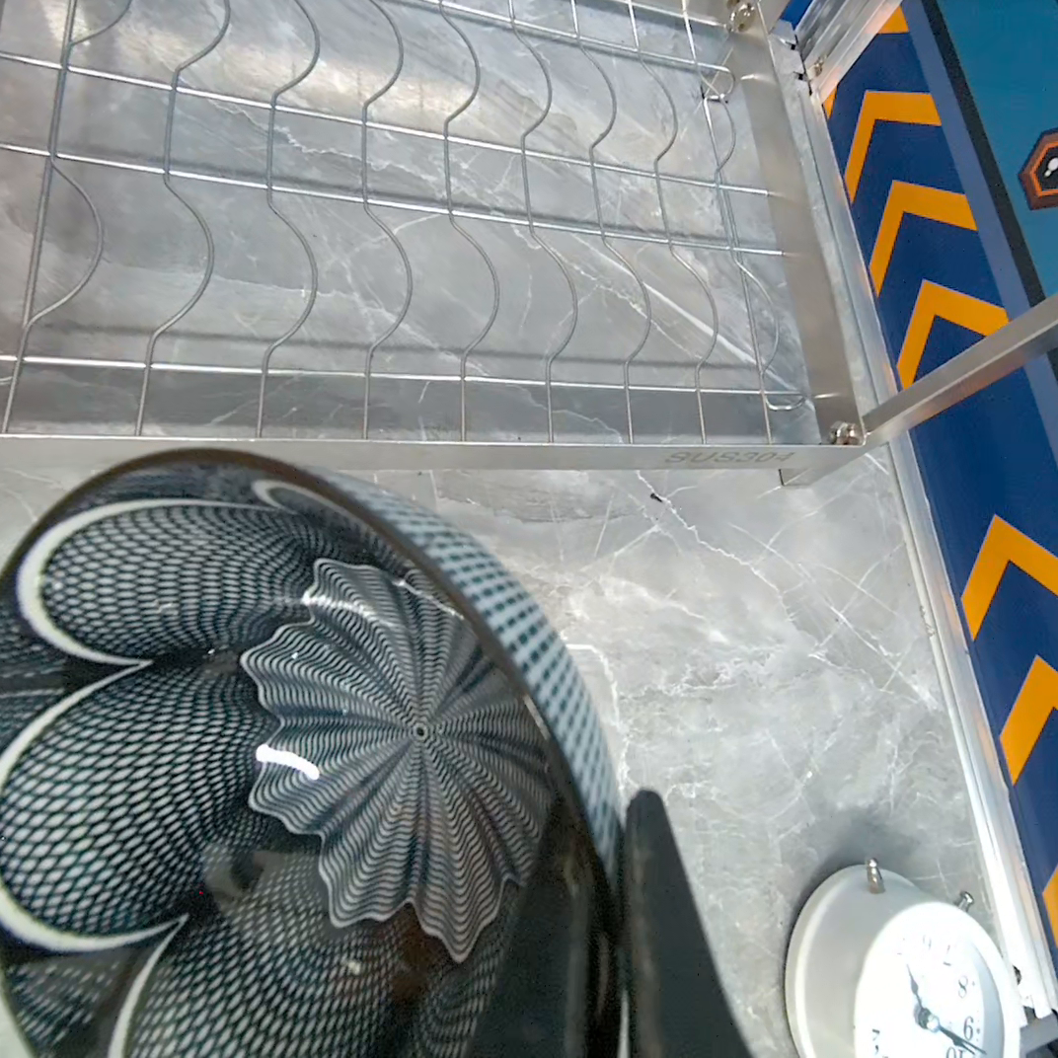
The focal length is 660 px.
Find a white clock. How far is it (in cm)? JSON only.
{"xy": [898, 977], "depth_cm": 26.6}
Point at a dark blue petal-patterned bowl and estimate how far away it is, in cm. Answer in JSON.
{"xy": [292, 793], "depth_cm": 14.0}
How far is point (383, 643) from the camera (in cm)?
13.5
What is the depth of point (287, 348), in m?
0.305
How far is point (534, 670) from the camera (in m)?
0.079
